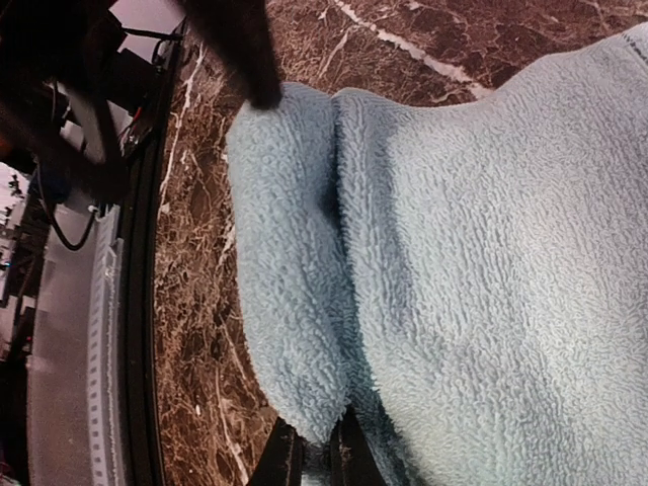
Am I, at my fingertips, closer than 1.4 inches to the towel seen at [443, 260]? nope
